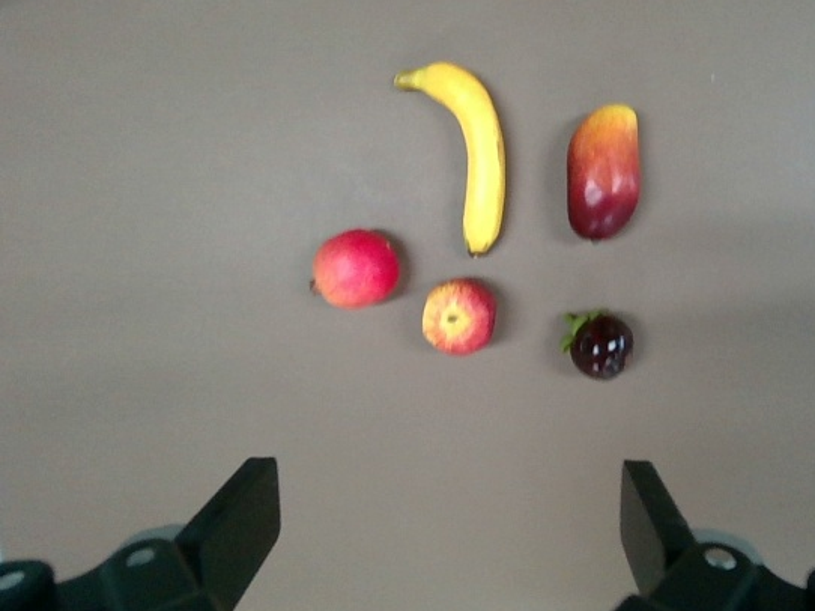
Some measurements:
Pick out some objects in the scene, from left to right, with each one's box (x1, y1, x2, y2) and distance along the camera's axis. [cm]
red apple: [311, 229, 400, 309]; 52.6 cm
yellow banana: [394, 62, 505, 256]; 53.3 cm
red apple: [423, 278, 496, 355]; 52.4 cm
red apple: [567, 104, 641, 241]; 50.2 cm

